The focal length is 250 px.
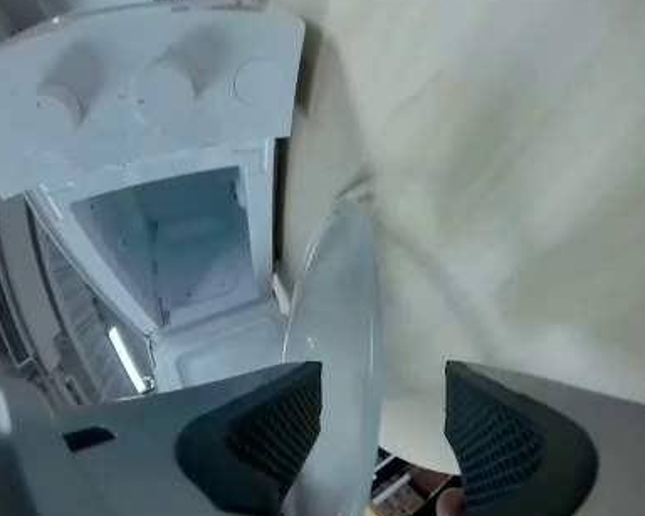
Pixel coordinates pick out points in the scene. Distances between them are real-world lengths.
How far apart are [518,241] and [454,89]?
0.07 meters

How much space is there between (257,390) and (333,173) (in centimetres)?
16.5

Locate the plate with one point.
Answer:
(335,353)

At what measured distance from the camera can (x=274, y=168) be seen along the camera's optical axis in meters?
0.28

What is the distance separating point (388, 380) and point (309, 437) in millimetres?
144

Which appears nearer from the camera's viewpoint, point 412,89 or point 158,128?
point 412,89

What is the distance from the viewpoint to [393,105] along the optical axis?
0.386ft

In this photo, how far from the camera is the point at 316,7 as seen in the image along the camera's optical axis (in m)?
0.15

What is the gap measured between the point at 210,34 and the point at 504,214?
18.8 centimetres

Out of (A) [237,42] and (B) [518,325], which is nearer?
(B) [518,325]

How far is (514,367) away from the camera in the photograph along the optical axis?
3.79 inches

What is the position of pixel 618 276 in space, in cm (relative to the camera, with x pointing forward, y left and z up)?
(4.8, -9.5, -0.8)

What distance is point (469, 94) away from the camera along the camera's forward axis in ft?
0.26

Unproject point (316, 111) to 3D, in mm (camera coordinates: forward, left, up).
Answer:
(194, 9, 120)

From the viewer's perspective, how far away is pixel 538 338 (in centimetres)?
8.2

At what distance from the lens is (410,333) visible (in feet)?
0.54

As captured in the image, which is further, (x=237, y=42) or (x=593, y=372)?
(x=237, y=42)

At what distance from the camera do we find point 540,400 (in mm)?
51
